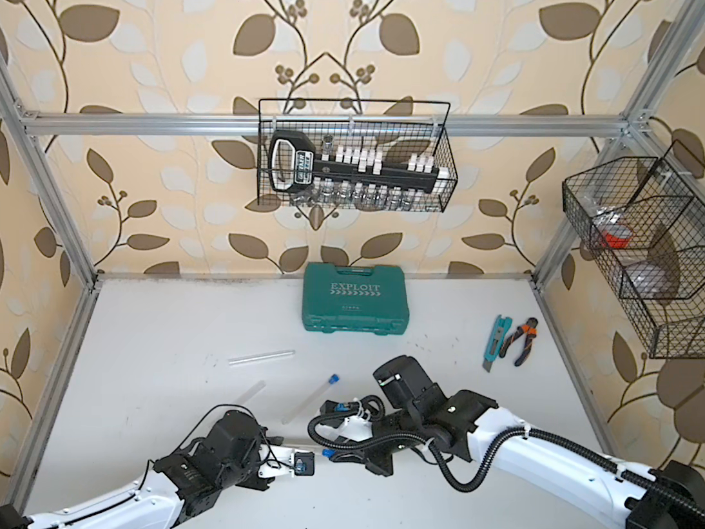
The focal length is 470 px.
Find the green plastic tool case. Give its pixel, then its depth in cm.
(381, 307), 111.0 cm
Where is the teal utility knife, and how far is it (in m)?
(500, 328), 1.112 m
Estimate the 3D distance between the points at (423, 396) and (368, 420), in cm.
9.3
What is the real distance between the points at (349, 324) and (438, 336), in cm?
21.4
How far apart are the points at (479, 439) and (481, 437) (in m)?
0.004
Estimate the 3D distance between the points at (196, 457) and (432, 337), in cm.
66.3
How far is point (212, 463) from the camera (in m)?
0.653
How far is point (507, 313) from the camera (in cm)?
114.6
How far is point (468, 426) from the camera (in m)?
0.580
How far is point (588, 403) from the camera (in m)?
1.049
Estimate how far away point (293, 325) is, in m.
1.123
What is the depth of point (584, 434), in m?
0.961
